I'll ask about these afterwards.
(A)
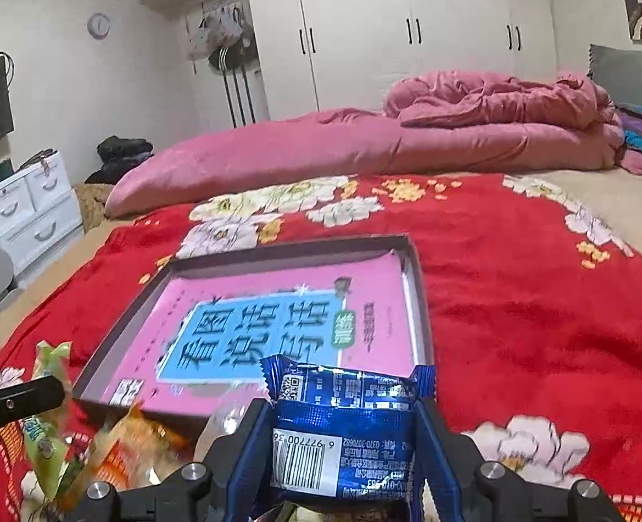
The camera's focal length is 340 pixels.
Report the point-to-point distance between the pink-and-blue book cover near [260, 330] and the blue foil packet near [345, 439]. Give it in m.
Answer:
0.216 metres
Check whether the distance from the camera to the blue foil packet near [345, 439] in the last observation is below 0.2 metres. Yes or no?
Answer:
Yes
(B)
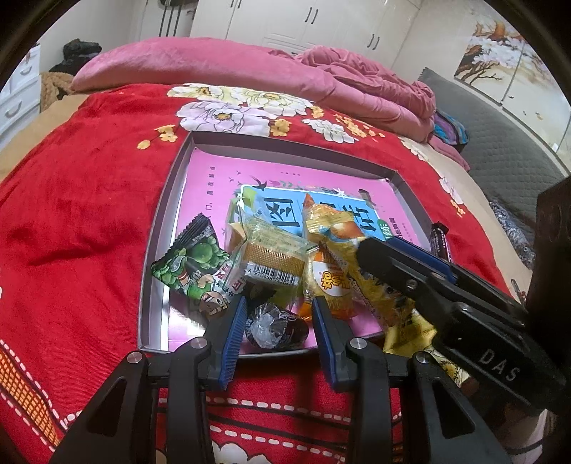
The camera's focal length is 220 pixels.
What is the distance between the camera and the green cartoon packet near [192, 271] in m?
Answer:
0.123 metres
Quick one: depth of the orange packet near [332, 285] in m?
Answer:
0.143 metres
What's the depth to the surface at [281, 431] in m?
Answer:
0.100 metres
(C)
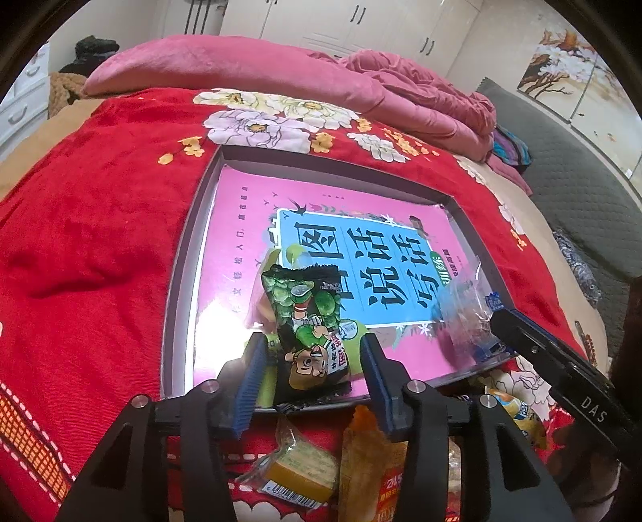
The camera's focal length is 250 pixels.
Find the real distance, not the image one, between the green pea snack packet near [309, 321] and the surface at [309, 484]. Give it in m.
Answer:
0.082 metres
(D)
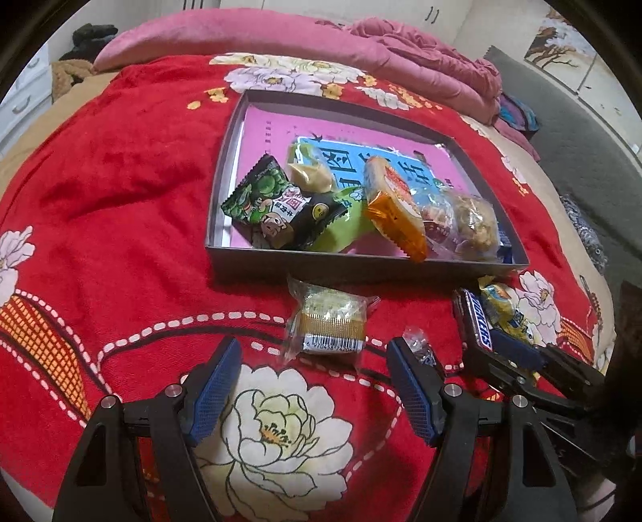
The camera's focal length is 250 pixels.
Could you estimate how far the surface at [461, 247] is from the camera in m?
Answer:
0.171 metres
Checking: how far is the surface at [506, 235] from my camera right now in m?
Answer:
0.228 metres
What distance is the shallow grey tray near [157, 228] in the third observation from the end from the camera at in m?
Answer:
0.134 metres
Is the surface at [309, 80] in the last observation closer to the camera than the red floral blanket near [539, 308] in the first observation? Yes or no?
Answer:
No
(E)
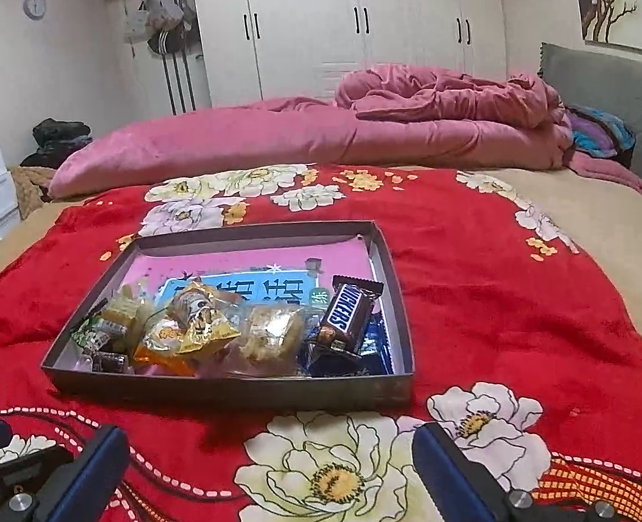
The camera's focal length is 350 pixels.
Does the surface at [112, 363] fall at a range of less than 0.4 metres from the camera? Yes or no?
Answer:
Yes
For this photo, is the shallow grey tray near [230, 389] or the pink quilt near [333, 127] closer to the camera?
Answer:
The shallow grey tray
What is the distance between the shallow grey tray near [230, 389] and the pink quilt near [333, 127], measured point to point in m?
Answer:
0.651 metres
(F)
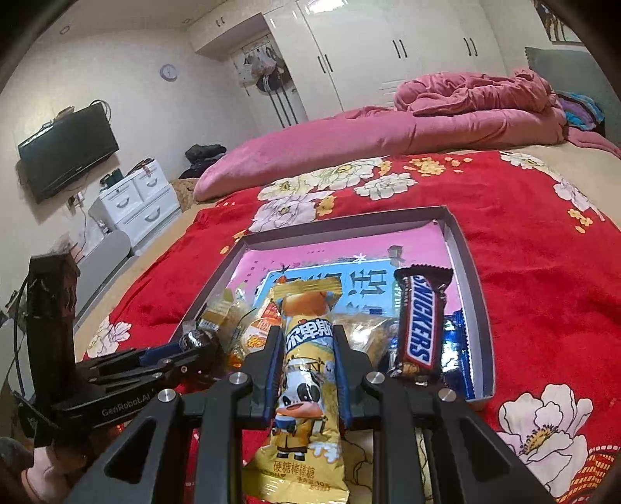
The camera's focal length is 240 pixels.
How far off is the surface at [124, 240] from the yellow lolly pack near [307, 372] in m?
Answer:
1.491 metres
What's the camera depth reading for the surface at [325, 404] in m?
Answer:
0.079 metres
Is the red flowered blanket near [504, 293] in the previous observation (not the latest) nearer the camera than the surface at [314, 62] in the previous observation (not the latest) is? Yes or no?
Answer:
Yes
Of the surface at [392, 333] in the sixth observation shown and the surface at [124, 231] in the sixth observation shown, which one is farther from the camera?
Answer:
The surface at [124, 231] in the sixth observation shown
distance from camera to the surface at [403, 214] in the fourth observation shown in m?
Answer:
0.129 metres
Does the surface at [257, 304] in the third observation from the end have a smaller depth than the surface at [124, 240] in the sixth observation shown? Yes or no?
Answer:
Yes
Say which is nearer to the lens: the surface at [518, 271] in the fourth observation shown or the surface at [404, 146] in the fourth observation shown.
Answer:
The surface at [518, 271] in the fourth observation shown
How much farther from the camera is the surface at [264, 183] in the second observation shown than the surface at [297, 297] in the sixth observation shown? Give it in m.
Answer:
0.104 metres
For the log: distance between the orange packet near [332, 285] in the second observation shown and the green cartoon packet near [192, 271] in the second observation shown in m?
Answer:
0.089 metres
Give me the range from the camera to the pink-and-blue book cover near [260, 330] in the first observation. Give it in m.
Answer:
0.302 metres
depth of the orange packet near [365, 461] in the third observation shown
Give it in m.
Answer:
0.087 metres
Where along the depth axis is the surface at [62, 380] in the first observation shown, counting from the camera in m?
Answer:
0.148 metres
